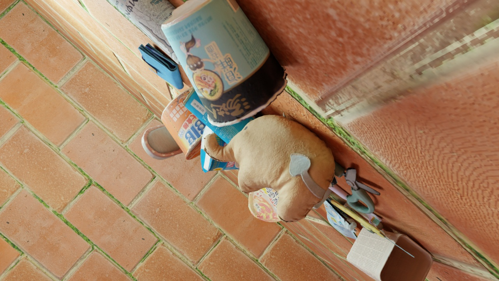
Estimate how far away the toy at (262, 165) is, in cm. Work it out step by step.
Edges: (211, 134), (292, 221)
Physical size ≈ 18.8 cm
Size in the image = √((292 − 211)² + (221 − 134)²) = 119 px
Focal length ≈ 360 px
Distance = focal length × physical size ÷ size in the image = 360 × 18.8 ÷ 119 = 56.9 cm
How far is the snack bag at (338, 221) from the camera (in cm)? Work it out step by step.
Edges: (323, 205), (355, 232)
Physical size ≈ 9.4 cm
Size in the image = √((355 − 323)² + (232 − 205)²) = 42 px
Distance = focal length × physical size ÷ size in the image = 360 × 9.4 ÷ 42 = 80.6 cm
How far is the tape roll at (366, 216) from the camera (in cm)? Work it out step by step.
Edges: (345, 202), (383, 227)
Physical size ≈ 9.2 cm
Size in the image = √((383 − 345)² + (227 − 202)²) = 45 px
Distance = focal length × physical size ÷ size in the image = 360 × 9.2 ÷ 45 = 73.6 cm
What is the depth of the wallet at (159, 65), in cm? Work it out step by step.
Edges: (138, 47), (182, 81)
Physical size ≈ 13.6 cm
Size in the image = √((182 − 138)² + (81 − 47)²) = 56 px
Distance = focal length × physical size ÷ size in the image = 360 × 13.6 ÷ 56 = 87.4 cm
